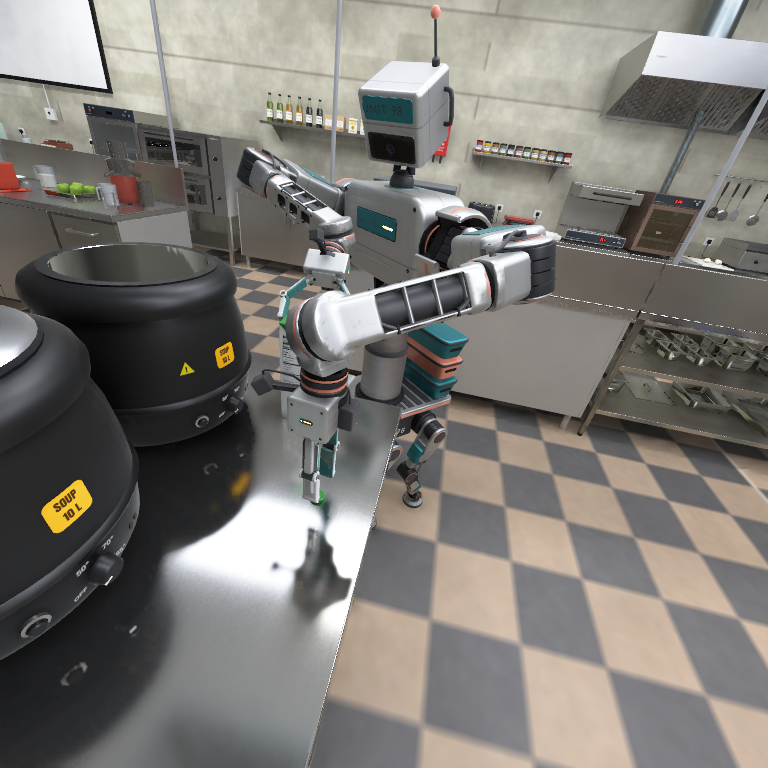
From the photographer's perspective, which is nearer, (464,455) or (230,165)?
(464,455)

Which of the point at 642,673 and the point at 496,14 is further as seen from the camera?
the point at 496,14

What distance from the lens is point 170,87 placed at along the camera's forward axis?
4183 millimetres

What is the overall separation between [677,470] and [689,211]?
2.69 meters

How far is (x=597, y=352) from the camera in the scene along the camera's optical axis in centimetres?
202.8

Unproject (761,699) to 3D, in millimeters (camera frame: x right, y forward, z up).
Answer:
(1251, 1204, -1045)

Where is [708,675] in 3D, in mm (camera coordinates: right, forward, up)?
(1112, 1245, -999)

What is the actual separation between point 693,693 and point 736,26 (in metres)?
4.65

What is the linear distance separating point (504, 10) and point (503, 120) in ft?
2.74

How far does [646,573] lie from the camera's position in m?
1.55

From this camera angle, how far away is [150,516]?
55.2cm

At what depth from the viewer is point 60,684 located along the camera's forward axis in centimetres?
37.9

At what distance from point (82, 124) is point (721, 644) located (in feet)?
24.04

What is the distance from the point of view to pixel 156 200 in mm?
2728

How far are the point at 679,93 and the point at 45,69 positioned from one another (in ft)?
22.43

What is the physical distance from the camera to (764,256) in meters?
3.48

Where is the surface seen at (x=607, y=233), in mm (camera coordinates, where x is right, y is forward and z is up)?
(2270, 3692, 1529)

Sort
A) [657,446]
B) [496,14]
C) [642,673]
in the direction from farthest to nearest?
[496,14] → [657,446] → [642,673]

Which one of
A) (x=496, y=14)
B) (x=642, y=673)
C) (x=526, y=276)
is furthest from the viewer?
(x=496, y=14)

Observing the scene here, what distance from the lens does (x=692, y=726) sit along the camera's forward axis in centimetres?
111.8

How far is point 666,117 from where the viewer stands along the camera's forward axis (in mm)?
3439

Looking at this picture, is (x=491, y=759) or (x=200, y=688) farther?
(x=491, y=759)

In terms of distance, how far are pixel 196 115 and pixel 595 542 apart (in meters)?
5.66
